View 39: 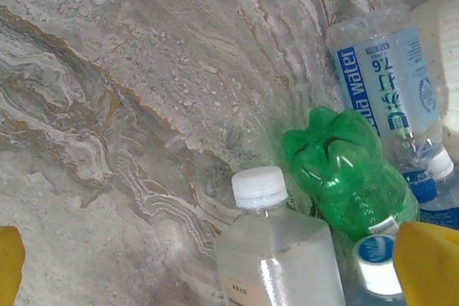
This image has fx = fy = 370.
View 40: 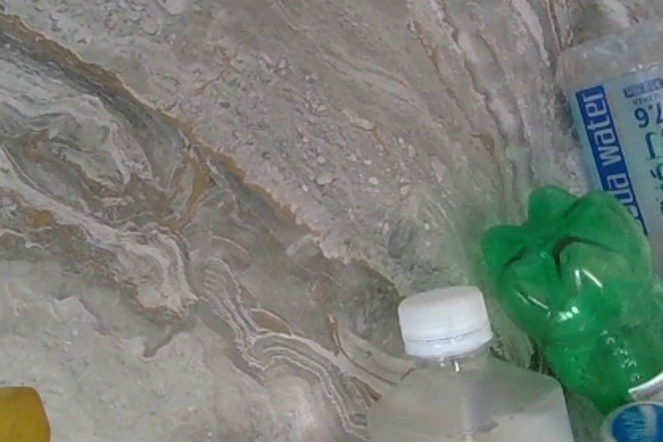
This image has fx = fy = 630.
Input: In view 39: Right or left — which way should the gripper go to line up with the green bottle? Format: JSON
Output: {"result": "right"}
